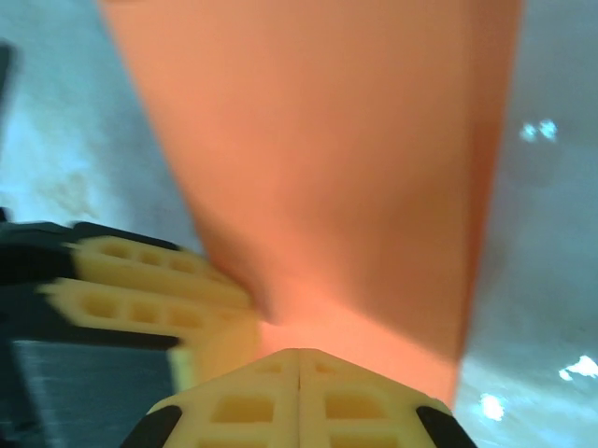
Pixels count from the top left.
What's the z-distance of the point at (x=324, y=335) from the camera? Report lengths in metres. Answer: 0.119 m
Can you tell how far the point at (x=533, y=290) is from the camera? Report lengths in metres. Answer: 0.078 m
Determine whether the point at (x=500, y=251) is positioned at a distance of less than 0.05 m from the camera. Yes or no? Answer: no
Depth-wise, how much farther is the point at (x=140, y=55) than the point at (x=434, y=52)? Report lengths in metres. Answer: 0.059 m
How far apart are the point at (x=324, y=335) and the point at (x=140, y=55) in real space, point to point? Report lengths in metres. Answer: 0.120 m
From the point at (x=533, y=290), how far is the point at (x=500, y=251)? Report lengths in metres. Answer: 0.010 m
How far from the camera would you say the point at (x=449, y=163) is? Report lengths in metres. Answer: 0.081 m
